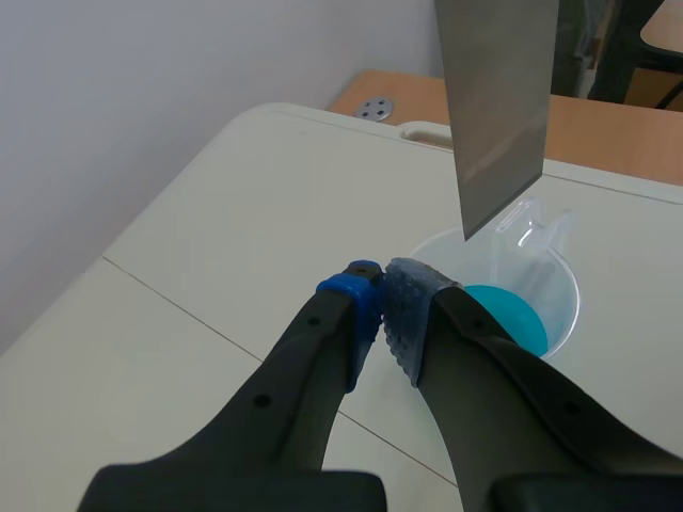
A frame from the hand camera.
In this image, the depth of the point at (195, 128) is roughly 25 inches.
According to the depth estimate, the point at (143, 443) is 12 inches from the camera.
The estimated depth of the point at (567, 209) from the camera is 13 inches.
